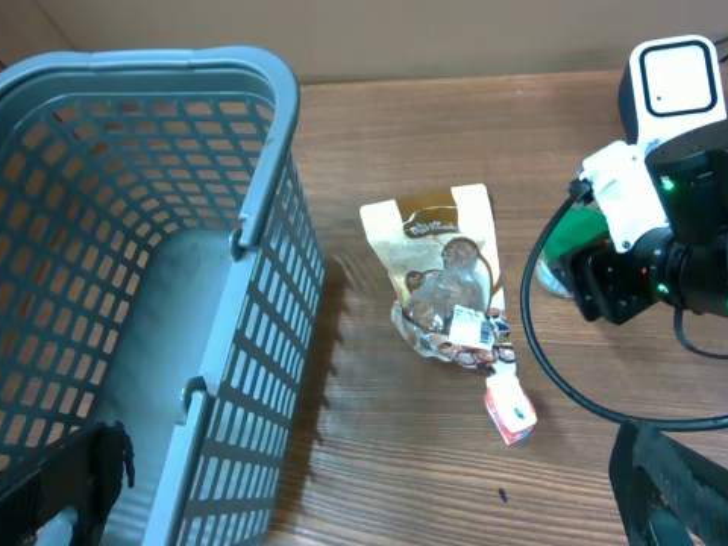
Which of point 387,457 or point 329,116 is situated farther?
point 329,116

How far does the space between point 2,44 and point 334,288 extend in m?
0.538

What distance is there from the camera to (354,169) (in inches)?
26.15

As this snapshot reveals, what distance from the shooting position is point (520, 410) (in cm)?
42.6

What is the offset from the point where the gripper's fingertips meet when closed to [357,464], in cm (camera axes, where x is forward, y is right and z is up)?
(40.7, -0.6, -16.2)

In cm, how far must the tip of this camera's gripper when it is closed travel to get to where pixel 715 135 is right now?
29.3

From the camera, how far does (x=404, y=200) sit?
57.6 cm

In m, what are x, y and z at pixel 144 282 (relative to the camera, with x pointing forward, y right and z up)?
(0.597, -0.266, -0.012)

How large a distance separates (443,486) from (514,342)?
6.50 inches

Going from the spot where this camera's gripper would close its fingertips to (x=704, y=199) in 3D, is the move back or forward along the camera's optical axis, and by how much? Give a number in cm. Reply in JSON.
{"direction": "forward", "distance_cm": 18.2}

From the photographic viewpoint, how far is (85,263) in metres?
0.524

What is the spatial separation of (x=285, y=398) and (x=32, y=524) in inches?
15.66

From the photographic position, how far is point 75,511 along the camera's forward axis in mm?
82

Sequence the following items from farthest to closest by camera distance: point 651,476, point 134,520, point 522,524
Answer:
1. point 134,520
2. point 522,524
3. point 651,476

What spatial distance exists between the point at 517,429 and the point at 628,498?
0.356 metres

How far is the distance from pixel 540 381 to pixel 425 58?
0.465 m

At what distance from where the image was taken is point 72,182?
0.498 m

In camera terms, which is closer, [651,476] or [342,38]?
[651,476]

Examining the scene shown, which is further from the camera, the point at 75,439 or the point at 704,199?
the point at 704,199

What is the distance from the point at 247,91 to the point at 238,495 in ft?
1.034

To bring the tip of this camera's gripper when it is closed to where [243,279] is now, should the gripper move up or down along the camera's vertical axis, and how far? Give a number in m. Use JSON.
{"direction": "up", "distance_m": 0.030}

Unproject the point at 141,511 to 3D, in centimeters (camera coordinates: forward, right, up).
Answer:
(49.8, -22.7, -24.4)

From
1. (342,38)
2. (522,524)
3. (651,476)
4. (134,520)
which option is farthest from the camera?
(342,38)

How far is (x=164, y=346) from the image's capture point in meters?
0.569

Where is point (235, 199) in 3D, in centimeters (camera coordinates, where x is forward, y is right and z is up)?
(54.6, -14.2, 8.2)

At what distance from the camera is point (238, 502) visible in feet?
1.226

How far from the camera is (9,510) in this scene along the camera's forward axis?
0.222ft
